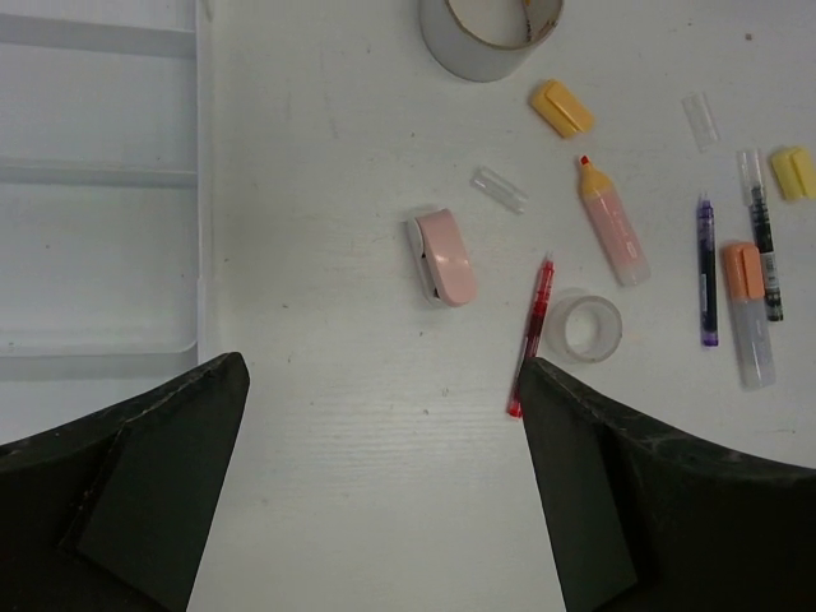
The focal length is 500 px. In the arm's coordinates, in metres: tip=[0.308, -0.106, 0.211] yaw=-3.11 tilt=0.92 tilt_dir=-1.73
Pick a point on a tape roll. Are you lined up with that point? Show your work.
Tape roll: pixel (454, 24)
Going straight down, the gripper lands at: (323, 340)
Gap right in the picture ≈ 0.074 m
Gap up in the picture ≈ 0.194 m
Picture right, in the arm's axes = (cos(yaw), sin(yaw)) = (cos(-3.11), sin(-3.11)) = (-1.000, -0.032)
Picture up, in the arm's axes = (-sin(yaw), cos(yaw)) = (0.032, -1.000)
Move = gap right * picture right + gap up * picture up = 0.074 * (-1.000, -0.032) + 0.194 * (0.032, -1.000) = (-0.068, -0.196) m
Goal = tip + move = (0.308, -0.106) + (-0.068, -0.196) = (0.240, -0.302) m
Length of the move = sqrt((-0.068)^2 + (-0.196)^2) = 0.207 m
Lined up (within 0.02 m)? 0.207 >= 0.02, so no
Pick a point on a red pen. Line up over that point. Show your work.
Red pen: pixel (548, 270)
Going straight down, the gripper lands at: (323, 340)
Gap right in the picture ≈ 0.162 m
Gap up in the picture ≈ 0.049 m
Picture right, in the arm's axes = (cos(yaw), sin(yaw)) = (cos(-3.11), sin(-3.11)) = (-1.000, -0.032)
Picture up, in the arm's axes = (-sin(yaw), cos(yaw)) = (0.032, -1.000)
Move = gap right * picture right + gap up * picture up = 0.162 * (-1.000, -0.032) + 0.049 * (0.032, -1.000) = (-0.160, -0.054) m
Goal = tip + move = (0.308, -0.106) + (-0.160, -0.054) = (0.148, -0.160) m
Length of the move = sqrt((-0.160)^2 + (-0.054)^2) = 0.169 m
Lined up already (within 0.02 m)? 0.169 >= 0.02, so no
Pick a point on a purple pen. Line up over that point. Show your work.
Purple pen: pixel (706, 251)
Going straight down, the gripper lands at: (323, 340)
Gap right in the picture ≈ 0.298 m
Gap up in the picture ≈ 0.067 m
Picture right, in the arm's axes = (cos(yaw), sin(yaw)) = (cos(-3.11), sin(-3.11)) = (-1.000, -0.032)
Picture up, in the arm's axes = (-sin(yaw), cos(yaw)) = (0.032, -1.000)
Move = gap right * picture right + gap up * picture up = 0.298 * (-1.000, -0.032) + 0.067 * (0.032, -1.000) = (-0.296, -0.077) m
Goal = tip + move = (0.308, -0.106) + (-0.296, -0.077) = (0.012, -0.183) m
Length of the move = sqrt((-0.296)^2 + (-0.077)^2) = 0.306 m
Lined up already (within 0.02 m)? 0.306 >= 0.02, so no
